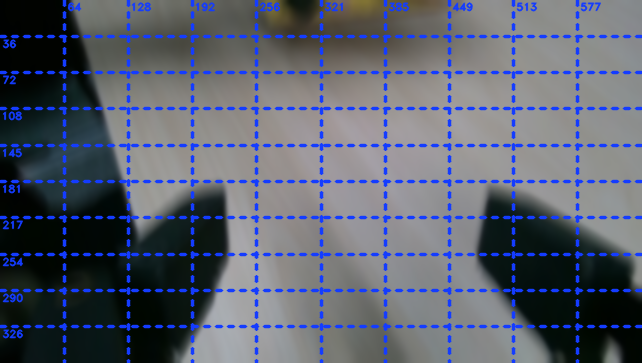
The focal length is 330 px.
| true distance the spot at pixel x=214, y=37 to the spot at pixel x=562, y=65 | 268 mm |
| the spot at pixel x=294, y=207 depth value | 192 mm |
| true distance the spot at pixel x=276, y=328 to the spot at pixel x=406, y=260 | 74 mm |
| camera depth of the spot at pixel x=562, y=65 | 225 mm |
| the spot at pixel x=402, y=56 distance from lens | 246 mm |
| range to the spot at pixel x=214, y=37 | 281 mm |
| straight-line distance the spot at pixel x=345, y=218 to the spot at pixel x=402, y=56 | 138 mm |
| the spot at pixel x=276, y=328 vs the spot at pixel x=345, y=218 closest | The spot at pixel x=276, y=328 |
